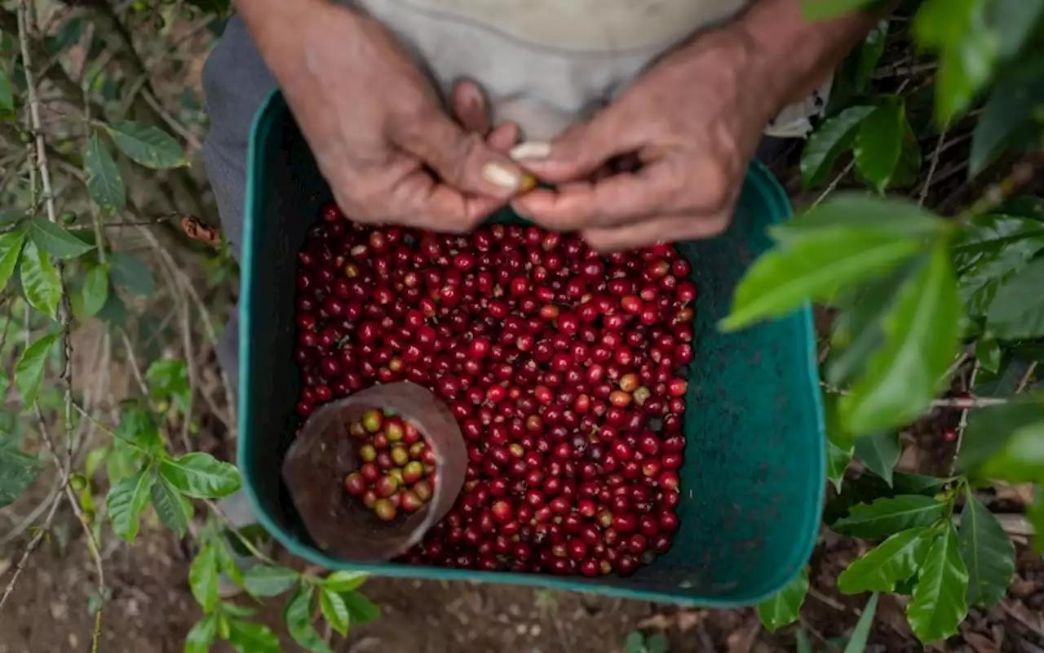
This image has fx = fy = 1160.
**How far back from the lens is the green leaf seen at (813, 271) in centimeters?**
Its depth is about 54.2 cm.

